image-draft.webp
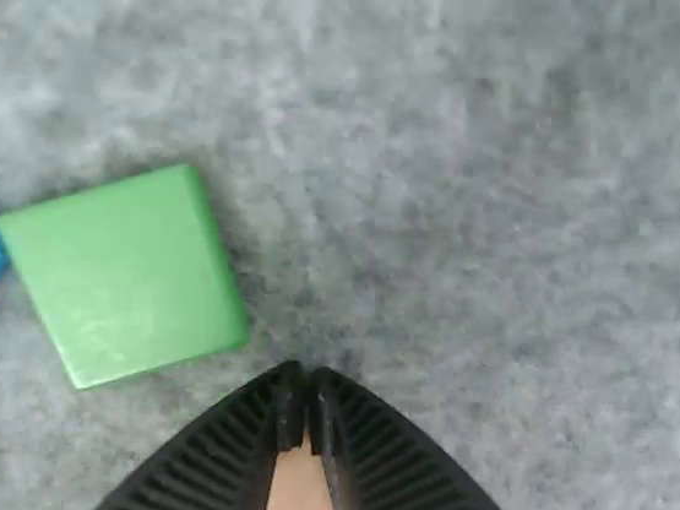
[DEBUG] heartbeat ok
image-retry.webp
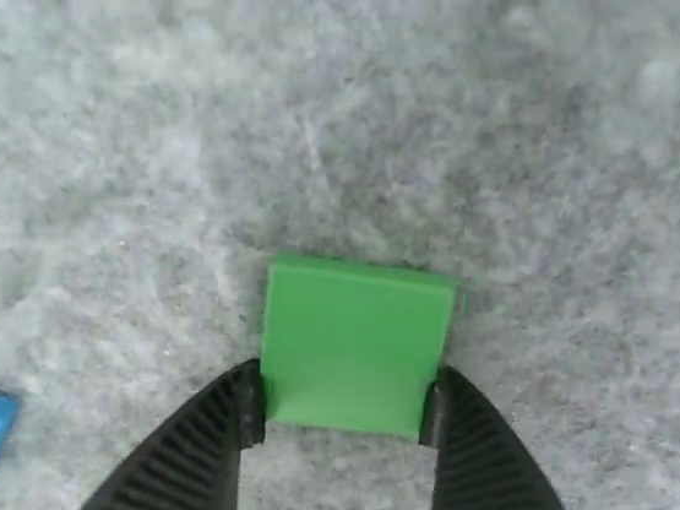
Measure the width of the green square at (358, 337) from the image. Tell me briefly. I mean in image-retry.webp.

Maybe 1.4 inches.

